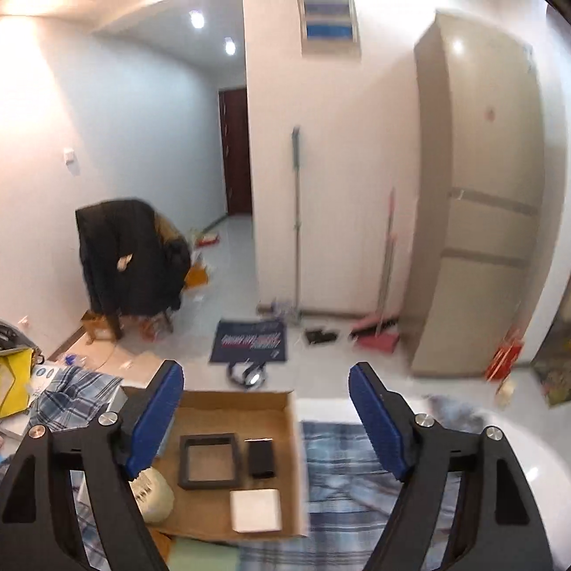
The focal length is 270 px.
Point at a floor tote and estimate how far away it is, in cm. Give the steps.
Pixel: (249, 341)
Edge pixels: (213, 342), (286, 342)
Span in the image = 286 − 213 = 73 px
Physical span ≈ 43.9 cm
Distance = focal length × physical span ÷ span in the image = 270 × 43.9 ÷ 73 = 162.4 cm
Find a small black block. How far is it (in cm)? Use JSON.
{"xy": [260, 458], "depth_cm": 25.0}
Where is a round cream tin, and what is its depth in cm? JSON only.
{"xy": [153, 492], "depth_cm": 19.3}
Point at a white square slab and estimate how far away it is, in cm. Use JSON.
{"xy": [256, 510], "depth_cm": 20.5}
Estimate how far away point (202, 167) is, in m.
3.34
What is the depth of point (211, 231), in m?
3.67
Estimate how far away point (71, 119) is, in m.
1.24
